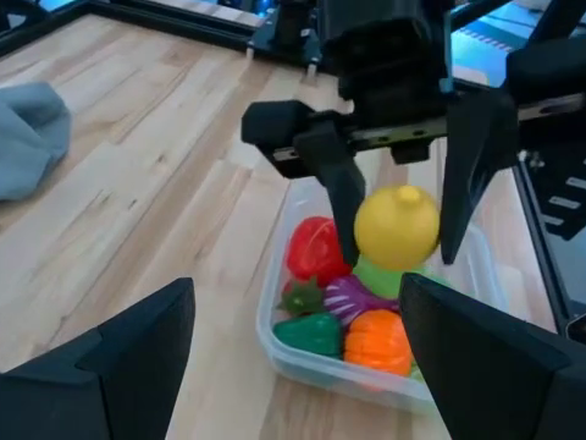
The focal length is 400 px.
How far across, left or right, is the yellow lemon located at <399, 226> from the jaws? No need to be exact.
I'd say 6 centimetres to the right.

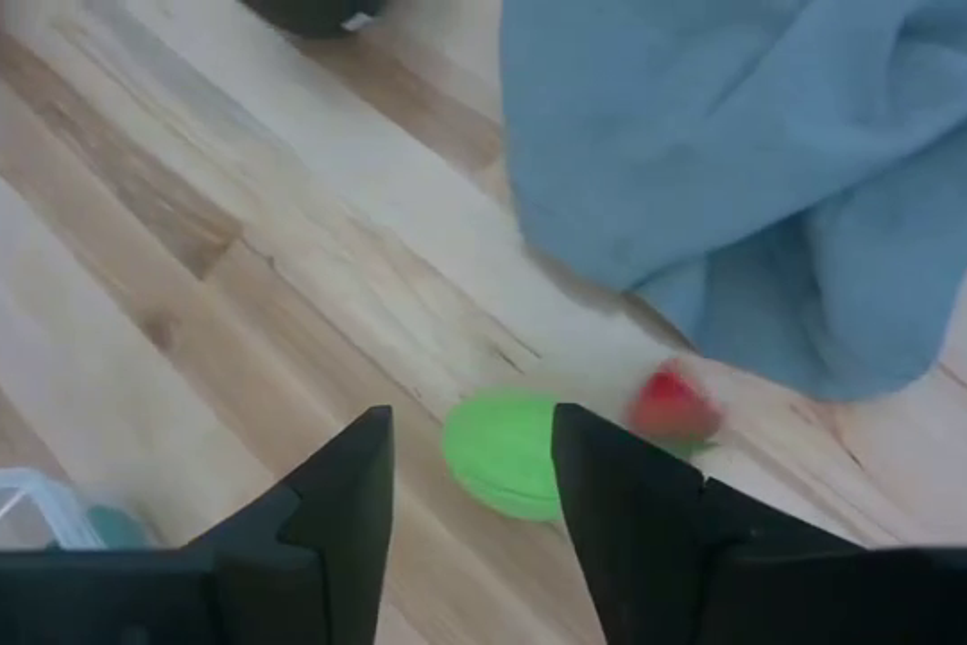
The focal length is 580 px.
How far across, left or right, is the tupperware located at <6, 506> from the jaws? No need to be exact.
I'd say 20 centimetres to the left.

